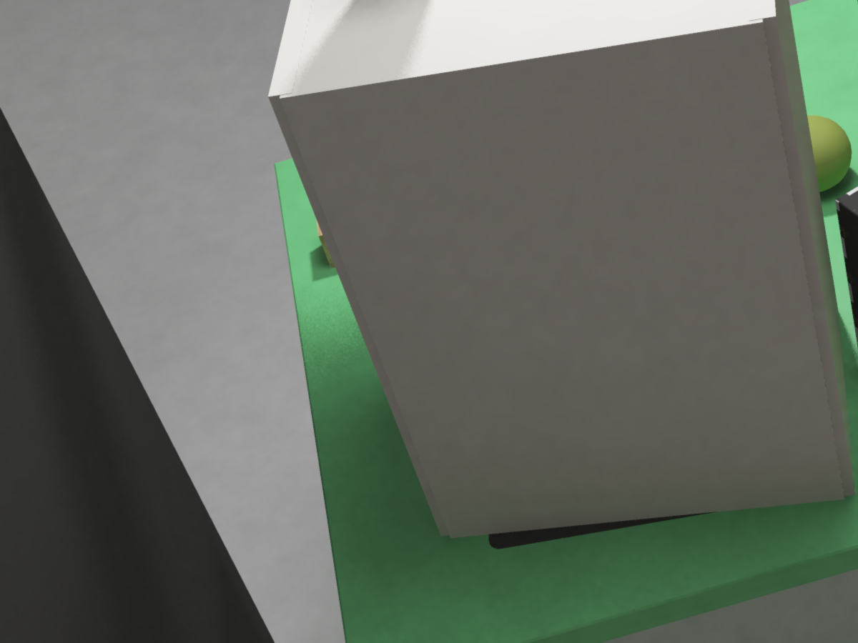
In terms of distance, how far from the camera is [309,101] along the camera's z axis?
1372 mm

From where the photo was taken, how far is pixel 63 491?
1877 millimetres

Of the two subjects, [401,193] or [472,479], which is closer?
[401,193]

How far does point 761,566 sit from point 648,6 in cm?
50.4

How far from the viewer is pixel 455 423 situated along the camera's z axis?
5.229 feet

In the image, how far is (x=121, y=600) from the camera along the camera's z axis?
1966 mm

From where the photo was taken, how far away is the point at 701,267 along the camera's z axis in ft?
4.757

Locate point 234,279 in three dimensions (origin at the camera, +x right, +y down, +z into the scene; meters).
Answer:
(-0.345, -0.074, 3.440)

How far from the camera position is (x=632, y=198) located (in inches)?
55.46

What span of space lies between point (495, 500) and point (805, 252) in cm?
37.5

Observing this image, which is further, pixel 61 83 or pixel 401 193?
pixel 61 83

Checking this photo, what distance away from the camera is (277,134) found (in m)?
3.724

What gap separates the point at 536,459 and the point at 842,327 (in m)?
0.338

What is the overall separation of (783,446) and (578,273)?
0.826 feet

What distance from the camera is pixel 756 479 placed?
161.0 centimetres

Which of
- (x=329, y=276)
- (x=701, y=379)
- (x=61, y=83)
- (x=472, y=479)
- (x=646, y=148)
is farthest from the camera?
(x=61, y=83)

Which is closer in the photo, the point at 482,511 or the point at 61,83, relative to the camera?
the point at 482,511

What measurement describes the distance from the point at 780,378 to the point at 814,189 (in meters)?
0.167

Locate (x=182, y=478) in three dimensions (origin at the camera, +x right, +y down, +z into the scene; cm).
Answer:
(-30.9, 19.7, 243.2)

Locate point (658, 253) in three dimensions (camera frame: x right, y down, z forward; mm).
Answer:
(171, -50, 1444)

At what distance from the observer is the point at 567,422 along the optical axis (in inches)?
62.27

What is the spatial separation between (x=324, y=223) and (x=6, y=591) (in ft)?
1.427

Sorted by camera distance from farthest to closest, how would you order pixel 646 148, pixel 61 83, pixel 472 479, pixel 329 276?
pixel 61 83
pixel 329 276
pixel 472 479
pixel 646 148
